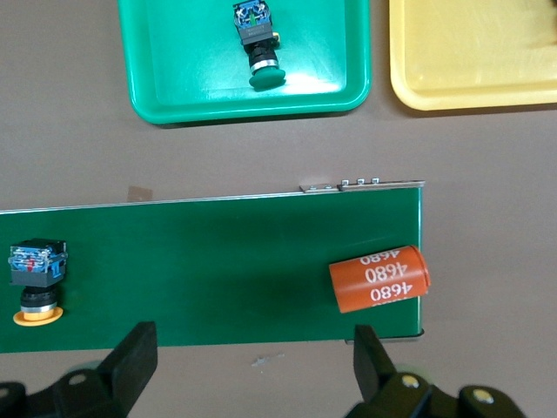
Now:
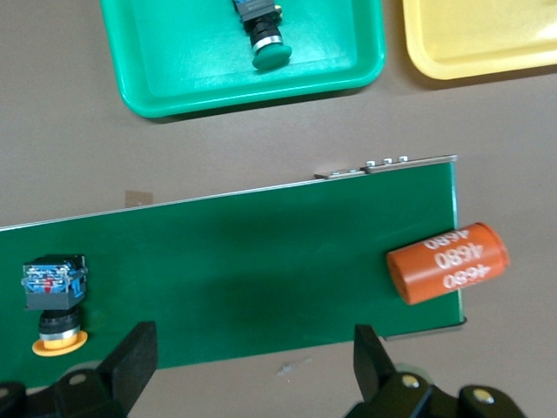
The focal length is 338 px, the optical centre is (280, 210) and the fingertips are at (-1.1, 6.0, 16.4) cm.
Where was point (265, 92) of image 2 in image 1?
[260, 109]
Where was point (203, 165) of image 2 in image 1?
[199, 169]
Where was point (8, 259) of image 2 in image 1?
[4, 239]
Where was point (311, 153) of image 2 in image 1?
[298, 166]
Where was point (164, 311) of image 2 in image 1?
[130, 297]
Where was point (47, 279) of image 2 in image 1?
[30, 260]
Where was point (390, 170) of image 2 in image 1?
[361, 190]
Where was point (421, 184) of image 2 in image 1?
[389, 204]
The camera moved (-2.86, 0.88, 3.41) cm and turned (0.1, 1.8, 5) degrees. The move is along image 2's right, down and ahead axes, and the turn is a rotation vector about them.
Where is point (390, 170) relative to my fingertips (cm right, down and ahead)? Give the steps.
Match in image 1: (361, 190)
Lens distortion: small
Corrected for the turn = (361, 190) rotated by (-0.1, -1.8, -5) degrees = (348, 184)
Shift in x = 348 - 390 = -42 px
Pixels from centre = 348 - 280 = 68 px
Depth = (focal length * move right - pixels from centre * move ahead) / shift = (338 * (-2.86) - 68 * 3.41) / (-42) = (-966.68 - 231.88) / (-42) = -1198.56 / (-42) = 28.5 cm
Right of the camera = (x - centre x) * depth / focal length = (390 - 280) * 28.5 / 338 = 9.3 cm
Down from the camera = (y - centre y) * depth / focal length = (170 - 210) * 28.5 / 338 = -3.4 cm
Offset = (right, down, depth) - fingertips = (9.3, -3.4, 28.5) - (-1.1, 6.0, 16.4) = (10.4, -9.4, 12.1) cm
Is that point where the fingertips would close? no
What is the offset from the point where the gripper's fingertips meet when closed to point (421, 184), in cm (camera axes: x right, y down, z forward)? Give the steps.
Match in image 1: (389, 204)
Lens distortion: small
Corrected for the turn = (389, 204) rotated by (-0.1, -1.8, -5) degrees = (376, 196)
Shift in x = 376 - 421 = -45 px
Pixels from centre = 376 - 280 = 96 px
Depth = (focal length * move right - pixels from centre * move ahead) / shift = (338 * (-2.86) - 96 * 3.41) / (-45) = (-966.68 - 327.36) / (-45) = -1294.04 / (-45) = 28.8 cm
Right of the camera = (x - centre x) * depth / focal length = (421 - 280) * 28.8 / 338 = 12.0 cm
Down from the camera = (y - centre y) * depth / focal length = (184 - 210) * 28.8 / 338 = -2.2 cm
Offset = (right, down, depth) - fingertips = (12.0, -2.2, 28.8) - (-1.1, 6.0, 16.4) = (13.1, -8.2, 12.4) cm
Is that point where the fingertips would close? no
